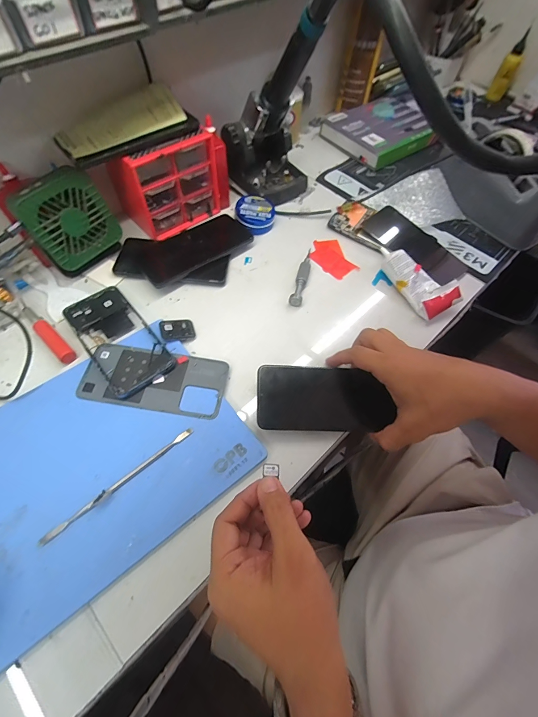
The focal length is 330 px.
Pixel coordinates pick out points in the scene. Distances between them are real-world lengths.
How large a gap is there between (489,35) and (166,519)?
45.50 inches

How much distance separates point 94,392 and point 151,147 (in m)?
0.32

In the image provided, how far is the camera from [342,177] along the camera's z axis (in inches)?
23.25

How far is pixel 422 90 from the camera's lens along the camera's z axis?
0.27 meters

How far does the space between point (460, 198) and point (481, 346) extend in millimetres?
985

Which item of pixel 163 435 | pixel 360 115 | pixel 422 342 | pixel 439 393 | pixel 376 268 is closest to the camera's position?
pixel 439 393

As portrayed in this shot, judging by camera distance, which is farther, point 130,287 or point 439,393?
point 130,287

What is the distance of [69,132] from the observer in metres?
0.40

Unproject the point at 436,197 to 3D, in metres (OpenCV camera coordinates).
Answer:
(0.272, -0.262, 0.530)

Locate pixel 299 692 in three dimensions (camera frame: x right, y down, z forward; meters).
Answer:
(0.020, 0.216, 0.211)

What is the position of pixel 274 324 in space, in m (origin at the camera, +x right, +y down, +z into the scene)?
(0.007, -0.045, 0.429)

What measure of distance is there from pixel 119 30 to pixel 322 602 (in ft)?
1.64

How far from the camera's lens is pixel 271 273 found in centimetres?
48.2

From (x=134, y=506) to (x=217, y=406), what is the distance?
0.12 meters

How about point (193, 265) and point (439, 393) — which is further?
point (193, 265)

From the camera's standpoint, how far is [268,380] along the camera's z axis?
36.6 cm

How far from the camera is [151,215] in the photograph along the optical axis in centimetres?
46.7

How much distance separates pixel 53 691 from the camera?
0.47 meters

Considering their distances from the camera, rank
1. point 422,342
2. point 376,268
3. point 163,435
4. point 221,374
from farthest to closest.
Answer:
point 376,268, point 422,342, point 221,374, point 163,435

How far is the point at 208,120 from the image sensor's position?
17.98 inches

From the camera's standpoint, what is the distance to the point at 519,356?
1.30 meters

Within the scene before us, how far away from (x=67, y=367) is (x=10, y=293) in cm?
13.0

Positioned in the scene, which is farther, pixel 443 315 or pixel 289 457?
pixel 443 315
